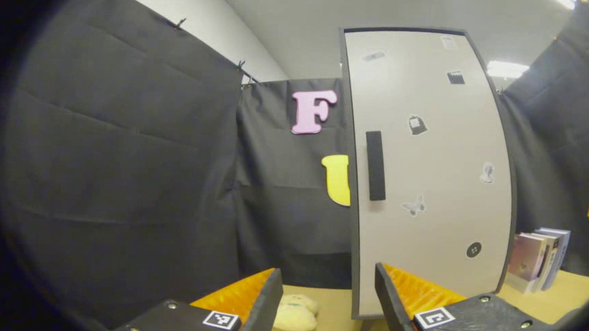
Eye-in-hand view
Query: Say the depth of the dark vertical handle @ (x=375, y=166).
Result: 42 centimeters
Query: Need depth of the tall pale cabinet @ (x=431, y=172) from the camera.
Result: 40 centimeters
Query: From the camera's point of view, is the point at (x=257, y=182) or the point at (x=407, y=78) farther away?
Result: the point at (x=257, y=182)
Query: Estimate the camera's range to the point at (x=481, y=142).
Result: 35 centimeters
Query: How far away from the viewer does the point at (x=312, y=239) sit?
Result: 127 centimeters
Query: is the point at (x=272, y=41) nearer to camera compared to the point at (x=462, y=88)
(Y/N)
Result: N
